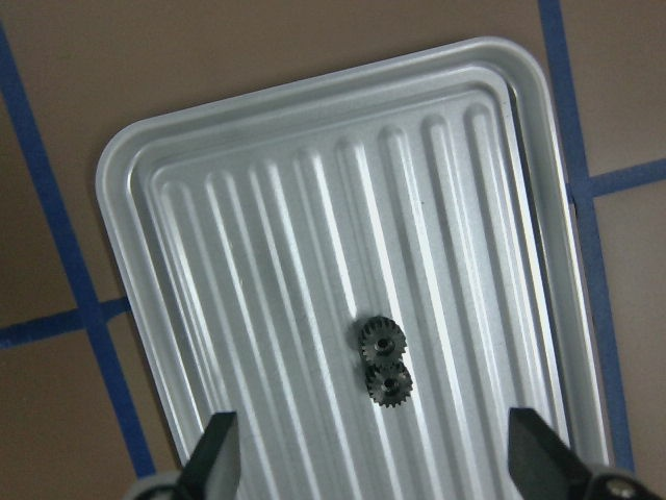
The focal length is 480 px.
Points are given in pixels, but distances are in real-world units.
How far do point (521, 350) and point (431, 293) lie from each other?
0.055m

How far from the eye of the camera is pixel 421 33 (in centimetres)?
21.6

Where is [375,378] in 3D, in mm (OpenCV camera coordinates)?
(19, 60, 225)

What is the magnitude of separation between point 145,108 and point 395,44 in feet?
0.376

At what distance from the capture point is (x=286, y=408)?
237 mm

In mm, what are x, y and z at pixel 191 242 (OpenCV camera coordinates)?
(-66, -4, 222)

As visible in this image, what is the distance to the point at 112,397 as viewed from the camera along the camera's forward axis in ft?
0.761

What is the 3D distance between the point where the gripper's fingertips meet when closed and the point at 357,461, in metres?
0.097

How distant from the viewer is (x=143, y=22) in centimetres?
20.8

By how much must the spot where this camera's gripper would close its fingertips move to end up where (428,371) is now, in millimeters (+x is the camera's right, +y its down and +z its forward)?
(34, 2, 79)

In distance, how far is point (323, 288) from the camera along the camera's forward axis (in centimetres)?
23.0

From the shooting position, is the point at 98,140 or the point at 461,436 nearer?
the point at 98,140

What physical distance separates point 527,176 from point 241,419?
0.179 metres

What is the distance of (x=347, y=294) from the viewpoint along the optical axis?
0.231 m

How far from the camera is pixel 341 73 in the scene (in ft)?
0.688

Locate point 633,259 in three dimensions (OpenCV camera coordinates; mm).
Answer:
(148, 5, 239)

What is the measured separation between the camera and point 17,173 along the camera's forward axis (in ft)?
0.701

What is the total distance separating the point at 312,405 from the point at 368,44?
172 millimetres

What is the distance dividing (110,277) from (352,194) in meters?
0.118

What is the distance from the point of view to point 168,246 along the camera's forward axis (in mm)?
222

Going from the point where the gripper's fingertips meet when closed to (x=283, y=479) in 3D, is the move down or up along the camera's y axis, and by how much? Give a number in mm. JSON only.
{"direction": "down", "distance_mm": 58}

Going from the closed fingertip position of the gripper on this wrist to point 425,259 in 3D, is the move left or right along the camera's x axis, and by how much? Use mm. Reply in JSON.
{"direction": "right", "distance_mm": 31}

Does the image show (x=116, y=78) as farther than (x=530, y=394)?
No

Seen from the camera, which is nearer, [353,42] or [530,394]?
[353,42]

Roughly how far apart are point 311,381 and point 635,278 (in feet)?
0.553
